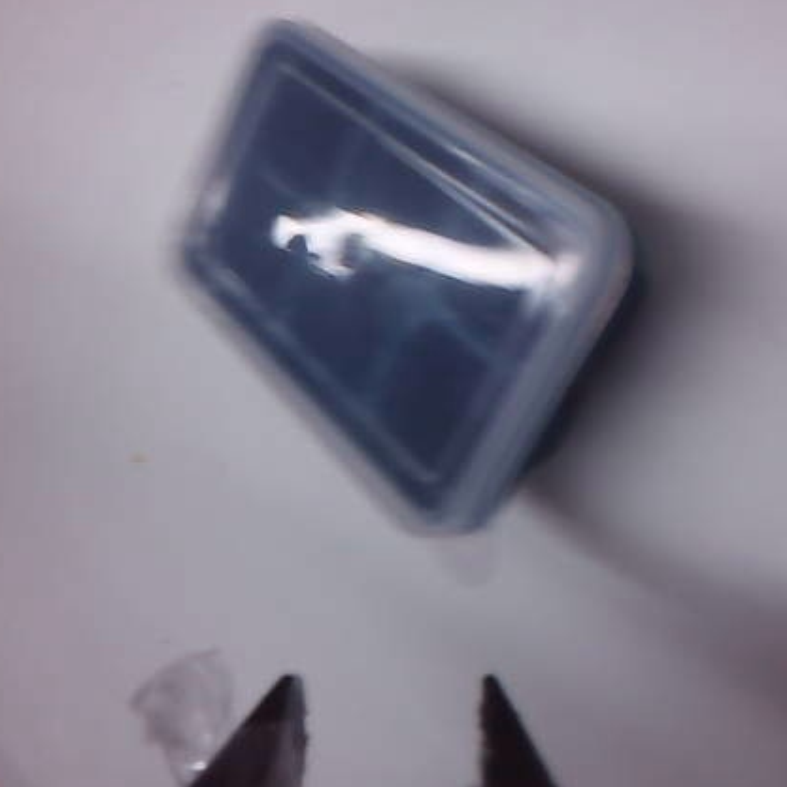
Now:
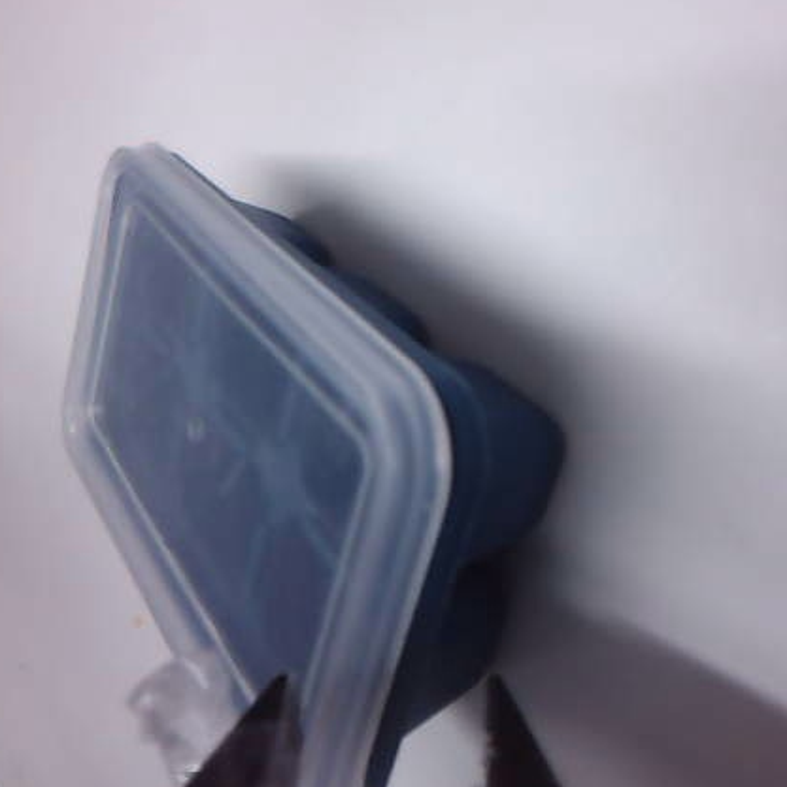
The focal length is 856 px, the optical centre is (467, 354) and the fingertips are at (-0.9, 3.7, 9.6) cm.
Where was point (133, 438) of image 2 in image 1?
[259, 257]
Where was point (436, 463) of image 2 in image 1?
[619, 271]
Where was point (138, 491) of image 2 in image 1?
[262, 301]
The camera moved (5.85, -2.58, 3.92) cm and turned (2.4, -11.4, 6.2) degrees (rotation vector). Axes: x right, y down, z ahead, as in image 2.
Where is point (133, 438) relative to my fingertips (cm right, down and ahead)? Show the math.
Same point in image 1: (259, 257)
Lens distortion: small
Corrected for the turn = (259, 257) rotated by (-2.4, 11.4, -6.2) degrees = (426, 309)
Disparity in x = 426 - 133 = 293 px
Pixels from centre = 426 - 467 = -41 px
Depth = (focal length · move right - pixels from centre · move ahead) / disparity = (856 · 5.85 - (-41) · 3.92) / 293 = (5007.6 - (-160.72)) / 293 = 5168.32 / 293 = 17.6 cm
Right of the camera = (x - centre x) · depth / focal length = (133 - 467) · 17.6 / 856 = -6.9 cm
Down from the camera = (y - centre y) · depth / focal length = (438 - 354) · 17.6 / 856 = 1.7 cm
Offset = (right, down, depth) - fingertips = (-6.9, 1.7, 17.6) - (-0.9, 3.7, 9.6) = (-6.0, -2.0, 8.0) cm
Is that point where the fingertips would close? no
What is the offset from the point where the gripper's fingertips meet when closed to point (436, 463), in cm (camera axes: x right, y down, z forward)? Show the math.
Same point in image 1: (619, 271)
Lens distortion: small
Corrected for the turn = (619, 271) rotated by (-2.4, 11.4, -6.2) degrees = (794, 277)
Disparity in x = 794 - 436 = 358 px
Pixels from centre = 794 - 467 = 327 px
Depth = (focal length · move right - pixels from centre · move ahead) / disparity = (856 · 5.85 - 327 · 3.92) / 358 = (5007.6 - 1281.84) / 358 = 3725.76 / 358 = 10.4 cm
Right of the camera = (x - centre x) · depth / focal length = (436 - 467) · 10.4 / 856 = -0.4 cm
Down from the camera = (y - centre y) · depth / focal length = (463 - 354) · 10.4 / 856 = 1.3 cm
Offset = (right, down, depth) - fingertips = (-0.4, 1.3, 10.4) - (-0.9, 3.7, 9.6) = (0.5, -2.4, 0.8) cm
Is that point where the fingertips would close? no
